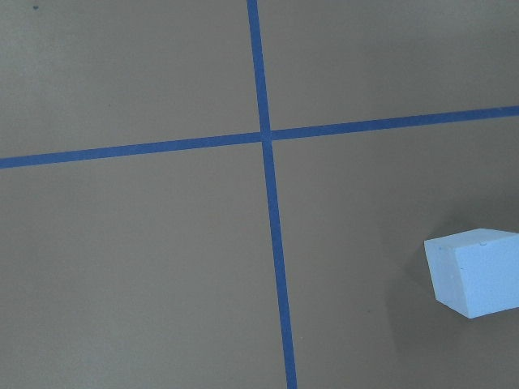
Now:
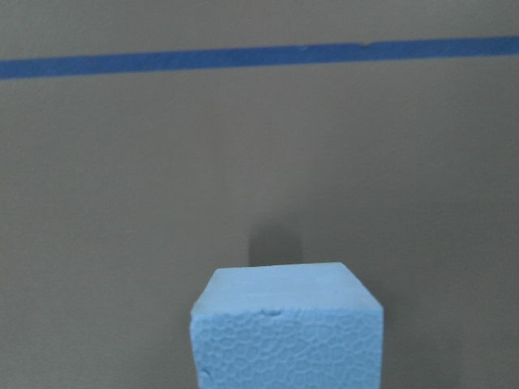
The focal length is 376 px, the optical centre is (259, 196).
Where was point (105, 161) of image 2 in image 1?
[397, 173]
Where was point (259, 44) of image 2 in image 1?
[476, 107]
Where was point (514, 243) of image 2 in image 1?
out of view
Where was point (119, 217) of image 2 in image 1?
[406, 202]
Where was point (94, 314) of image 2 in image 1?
[395, 254]
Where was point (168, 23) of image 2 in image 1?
[427, 98]
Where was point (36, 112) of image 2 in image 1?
[359, 148]
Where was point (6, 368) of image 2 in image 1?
[349, 287]
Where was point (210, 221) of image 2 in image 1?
[454, 202]
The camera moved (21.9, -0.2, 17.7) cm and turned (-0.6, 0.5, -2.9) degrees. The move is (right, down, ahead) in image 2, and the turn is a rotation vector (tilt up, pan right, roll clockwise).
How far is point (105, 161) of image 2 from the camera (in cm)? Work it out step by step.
In image 1: (397, 173)
Lens distortion: small
Without the rotation = (397, 173) rotated by (0.6, -0.5, 2.9) degrees = (394, 176)
Disparity in x = 394 - 105 = 289 px
Pixels from centre = 394 - 259 = 135 px
Depth = (focal length * move right - pixels from centre * move ahead) / disparity = (376 * 21.9 - 135 * 17.7) / 289 = (8234.4 - 2389.5) / 289 = 5844.9 / 289 = 20.2 cm
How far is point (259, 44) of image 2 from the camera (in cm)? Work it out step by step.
In image 1: (476, 107)
Lens distortion: small
Without the rotation = (476, 107) rotated by (0.6, -0.5, 2.9) degrees = (476, 114)
Disparity in x = 476 - 259 = 217 px
Pixels from centre = 476 - 259 = 217 px
Depth = (focal length * move right - pixels from centre * move ahead) / disparity = (376 * 21.9 - 217 * 17.7) / 217 = (8234.4 - 3840.9) / 217 = 4393.5 / 217 = 20.2 cm
